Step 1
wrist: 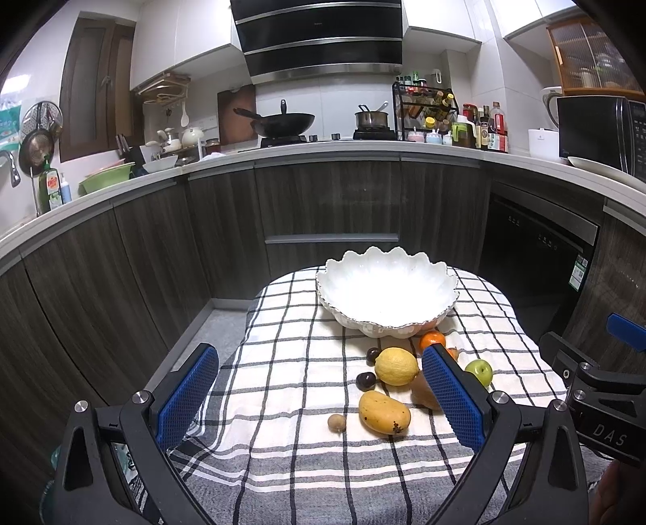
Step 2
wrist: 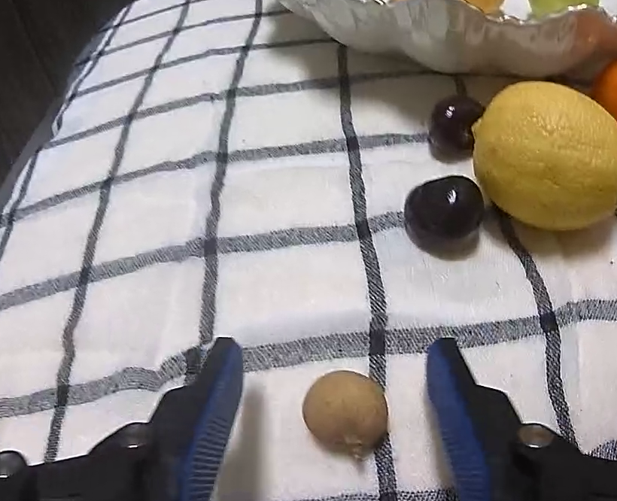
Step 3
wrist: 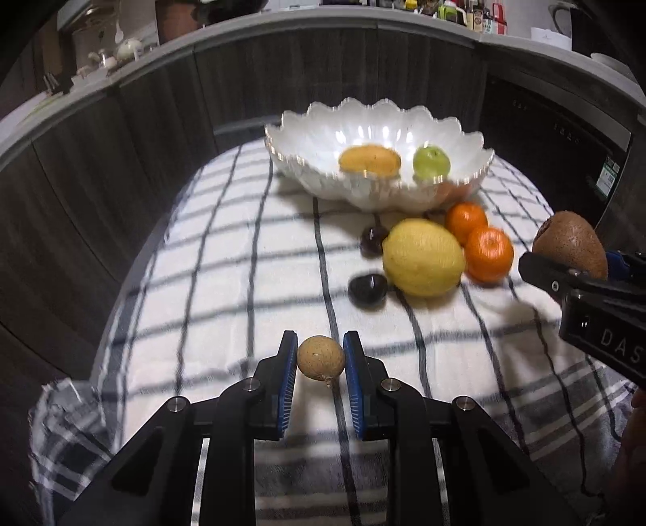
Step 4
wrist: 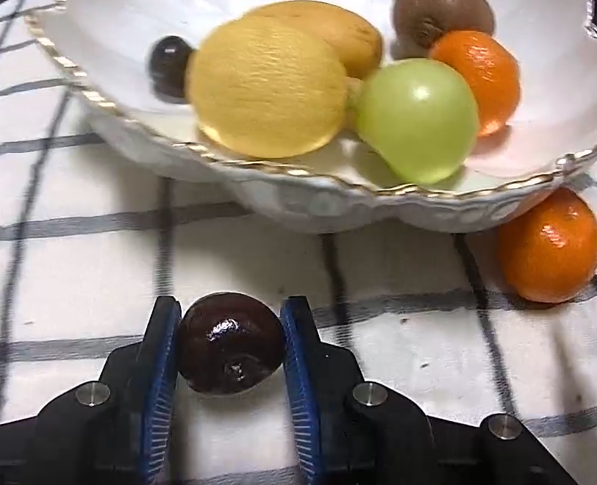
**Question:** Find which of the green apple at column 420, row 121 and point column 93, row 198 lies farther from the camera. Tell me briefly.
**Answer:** Point column 93, row 198 is the farther one.

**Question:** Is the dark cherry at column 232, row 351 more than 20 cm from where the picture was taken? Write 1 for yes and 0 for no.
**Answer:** 0

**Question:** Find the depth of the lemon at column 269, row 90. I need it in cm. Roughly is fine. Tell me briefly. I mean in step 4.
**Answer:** Roughly 15 cm from the viewpoint.

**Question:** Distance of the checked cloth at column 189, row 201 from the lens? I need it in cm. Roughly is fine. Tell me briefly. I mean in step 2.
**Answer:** That's 20 cm.

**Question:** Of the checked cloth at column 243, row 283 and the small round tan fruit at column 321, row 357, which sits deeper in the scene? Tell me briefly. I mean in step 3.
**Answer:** Looks like the checked cloth.

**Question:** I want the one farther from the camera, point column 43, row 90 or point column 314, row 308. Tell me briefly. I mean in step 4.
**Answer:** Point column 43, row 90 is more distant.

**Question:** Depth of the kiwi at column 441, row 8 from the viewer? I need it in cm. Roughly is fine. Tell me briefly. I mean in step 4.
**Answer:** Roughly 19 cm.

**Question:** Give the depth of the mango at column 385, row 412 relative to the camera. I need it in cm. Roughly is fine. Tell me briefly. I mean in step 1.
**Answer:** Its depth is about 25 cm.

